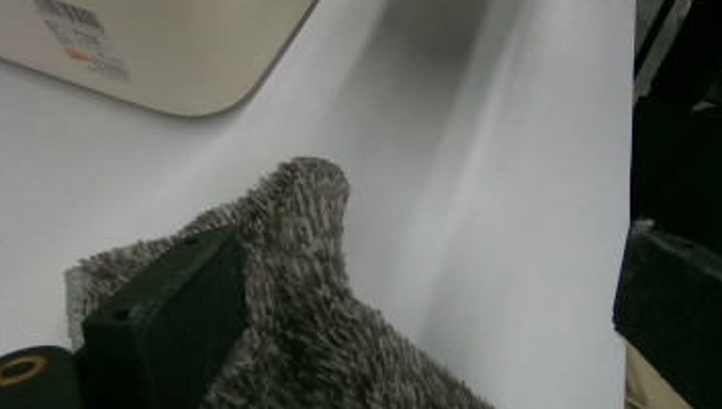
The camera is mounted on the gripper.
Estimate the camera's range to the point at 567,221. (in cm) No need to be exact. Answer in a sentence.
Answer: The camera sees the point at 567,221 at a depth of 20 centimeters.
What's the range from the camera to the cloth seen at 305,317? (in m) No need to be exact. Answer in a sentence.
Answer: The cloth seen at 305,317 has a depth from the camera of 0.10 meters.
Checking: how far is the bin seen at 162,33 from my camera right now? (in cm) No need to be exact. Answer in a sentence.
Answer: The bin seen at 162,33 appears at a camera distance of 16 centimeters.
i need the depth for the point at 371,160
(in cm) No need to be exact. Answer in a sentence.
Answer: The estimated depth of the point at 371,160 from the camera is 21 centimeters.
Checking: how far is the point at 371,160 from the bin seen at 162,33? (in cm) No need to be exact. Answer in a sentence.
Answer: The 3D distance between the point at 371,160 and the bin seen at 162,33 comes to 10 centimeters.
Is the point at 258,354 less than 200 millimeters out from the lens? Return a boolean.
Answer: True
